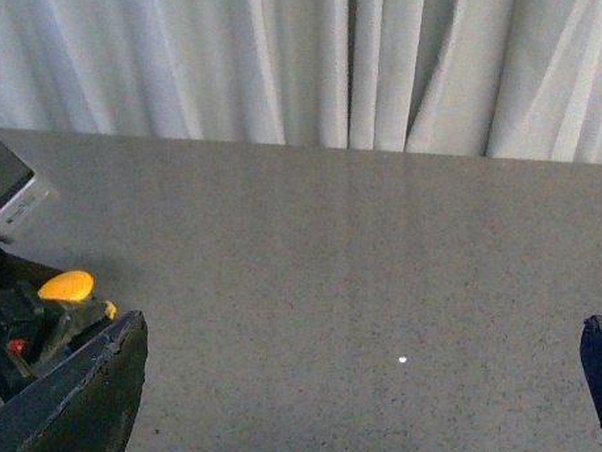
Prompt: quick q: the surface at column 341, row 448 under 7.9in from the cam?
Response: Nope.

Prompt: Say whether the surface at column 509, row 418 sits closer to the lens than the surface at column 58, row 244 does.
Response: Yep.

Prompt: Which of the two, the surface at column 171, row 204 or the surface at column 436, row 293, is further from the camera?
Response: surface at column 171, row 204

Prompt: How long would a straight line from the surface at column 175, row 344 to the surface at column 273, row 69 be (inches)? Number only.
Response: 15.1

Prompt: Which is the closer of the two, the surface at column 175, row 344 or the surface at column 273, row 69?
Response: surface at column 175, row 344

